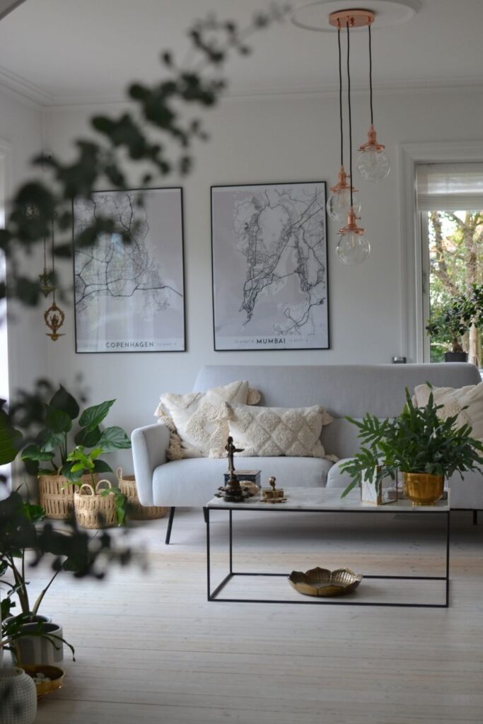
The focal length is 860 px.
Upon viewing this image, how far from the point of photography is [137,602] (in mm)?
3777

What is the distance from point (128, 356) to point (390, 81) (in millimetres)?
2576

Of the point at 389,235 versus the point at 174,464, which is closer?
the point at 174,464

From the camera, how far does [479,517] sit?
5.37 meters

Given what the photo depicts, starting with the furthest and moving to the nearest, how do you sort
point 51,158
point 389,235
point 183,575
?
point 389,235, point 183,575, point 51,158

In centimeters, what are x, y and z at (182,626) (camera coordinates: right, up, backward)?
(-24, -106, -344)

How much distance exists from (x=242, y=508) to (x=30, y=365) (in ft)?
8.58

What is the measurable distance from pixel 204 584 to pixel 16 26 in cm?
304

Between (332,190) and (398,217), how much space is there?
166 centimetres

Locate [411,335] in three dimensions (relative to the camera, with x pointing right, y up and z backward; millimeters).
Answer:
(1147, 179, -5789)

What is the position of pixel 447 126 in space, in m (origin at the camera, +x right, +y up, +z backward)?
(1.38, 1.58, -5.74)

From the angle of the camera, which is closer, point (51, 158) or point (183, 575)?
point (51, 158)

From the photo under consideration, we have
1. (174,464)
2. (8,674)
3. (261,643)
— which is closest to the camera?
(8,674)

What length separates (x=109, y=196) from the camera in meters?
5.91

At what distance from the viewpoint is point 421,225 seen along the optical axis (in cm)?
595

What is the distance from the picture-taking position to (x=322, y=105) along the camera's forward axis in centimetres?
584

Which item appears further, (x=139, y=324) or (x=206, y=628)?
(x=139, y=324)

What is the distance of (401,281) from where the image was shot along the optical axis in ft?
19.0

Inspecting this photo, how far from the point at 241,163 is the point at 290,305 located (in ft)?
3.41

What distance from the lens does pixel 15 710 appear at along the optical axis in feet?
1.28

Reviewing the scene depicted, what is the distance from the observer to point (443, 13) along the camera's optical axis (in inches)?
175

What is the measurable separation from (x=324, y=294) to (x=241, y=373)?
0.84 metres

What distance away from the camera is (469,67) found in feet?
17.9
